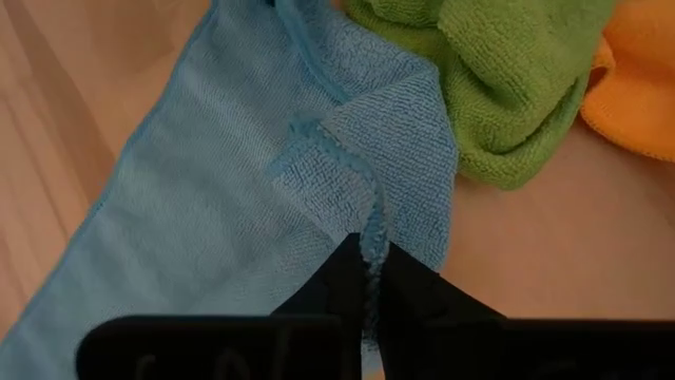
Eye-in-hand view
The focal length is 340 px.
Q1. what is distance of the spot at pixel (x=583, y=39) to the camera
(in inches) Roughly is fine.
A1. The spot at pixel (x=583, y=39) sits about 5 in away.

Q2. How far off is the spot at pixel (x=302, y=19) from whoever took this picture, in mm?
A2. The depth is 182 mm.

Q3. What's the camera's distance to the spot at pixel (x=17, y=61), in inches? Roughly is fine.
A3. I'd estimate 9 in.

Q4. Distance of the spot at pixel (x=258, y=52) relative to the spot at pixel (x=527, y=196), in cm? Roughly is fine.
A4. Approximately 16 cm.

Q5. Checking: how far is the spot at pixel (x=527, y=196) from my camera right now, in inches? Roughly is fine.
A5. It's about 7 in away.

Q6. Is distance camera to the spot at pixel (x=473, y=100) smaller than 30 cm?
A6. Yes

